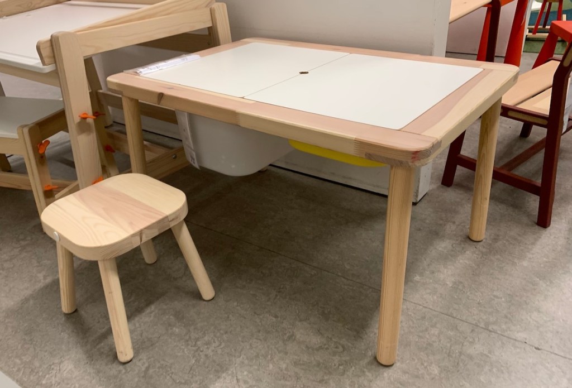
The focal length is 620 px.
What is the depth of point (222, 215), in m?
1.943
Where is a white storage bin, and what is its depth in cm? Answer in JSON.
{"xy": [229, 146], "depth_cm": 148.3}
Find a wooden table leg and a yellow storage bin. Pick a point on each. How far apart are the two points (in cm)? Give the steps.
Wooden table leg: pixel (394, 260), depth: about 125.0 cm
Yellow storage bin: pixel (334, 154), depth: about 147.0 cm
Offset across the image: about 24.9 cm
Depth offset = 147.0 - 125.0 = 22.0 cm
Total distance = sqrt(offset across the image^2 + depth offset^2) = sqrt(24.9^2 + 22.0^2) = 33.2 cm
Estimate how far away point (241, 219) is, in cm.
191.4
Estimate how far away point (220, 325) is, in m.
1.506
